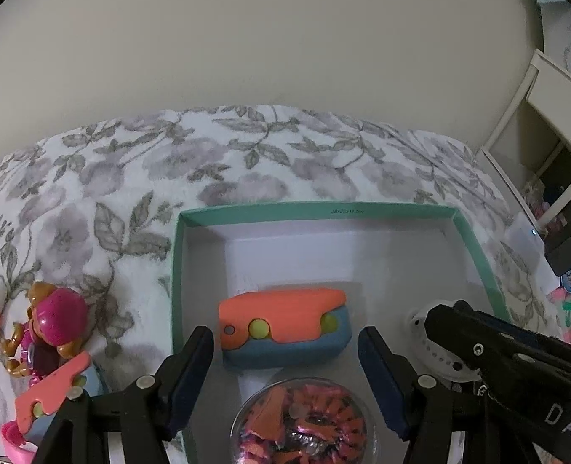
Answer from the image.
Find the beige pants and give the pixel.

not in the image

is there a teal-rimmed box here
True or false?

true

